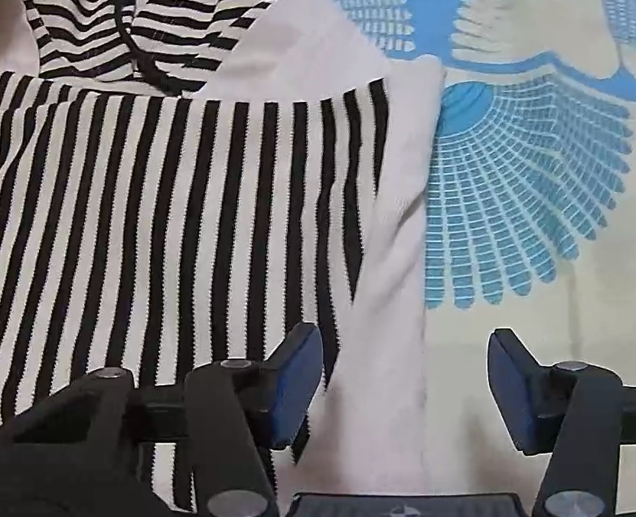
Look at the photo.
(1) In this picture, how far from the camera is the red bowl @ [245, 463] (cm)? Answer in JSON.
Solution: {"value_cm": null}
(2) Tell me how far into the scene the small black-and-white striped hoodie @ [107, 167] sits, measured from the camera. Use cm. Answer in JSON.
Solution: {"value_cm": 25.4}
